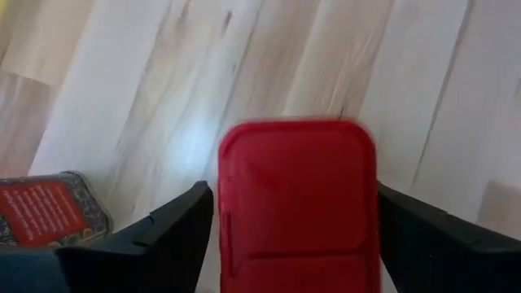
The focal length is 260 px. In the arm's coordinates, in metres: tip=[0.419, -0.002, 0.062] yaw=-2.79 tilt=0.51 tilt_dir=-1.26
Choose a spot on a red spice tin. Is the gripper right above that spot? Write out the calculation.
Red spice tin: at (297, 187)
Where the gripper would land: (287, 195)
Offset right in the image ~ 0.000 m
Offset up in the image ~ 0.003 m
Image right, in the arm's axes = (cos(yaw), sin(yaw)) = (cos(-2.79), sin(-2.79)) = (-0.939, -0.344)
Image up, in the arm's axes = (-sin(yaw), cos(yaw)) = (0.344, -0.939)
Move = offset right * image right + offset up * image up = 0.000 * (-0.939, -0.344) + 0.003 * (0.344, -0.939) = (0.001, -0.003) m
Target = tip + move = (0.419, -0.002) + (0.001, -0.003) = (0.420, -0.005) m
Distance to move = sqrt(0.001**2 + (-0.003)**2) = 0.003 m
Lined up (within 0.02 m)? 0.003 < 0.02, so yes
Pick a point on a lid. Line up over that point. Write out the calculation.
Lid: at (228, 203)
Where the gripper would land: (287, 195)
Offset right in the image ~ -0.022 m
Offset up in the image ~ -0.003 m
Image right, in the arm's axes = (cos(yaw), sin(yaw)) = (cos(-2.79), sin(-2.79)) = (-0.939, -0.344)
Image up, in the arm's axes = (-sin(yaw), cos(yaw)) = (0.344, -0.939)
Move = offset right * image right + offset up * image up = -0.022 * (-0.939, -0.344) + (-0.003) * (0.344, -0.939) = (0.020, 0.010) m
Target = tip + move = (0.419, -0.002) + (0.020, 0.010) = (0.439, 0.008) m
Distance to move = sqrt(0.020**2 + 0.010**2) = 0.022 m
Lined up before moving (within 0.02 m)? 0.022 >= 0.02, so no
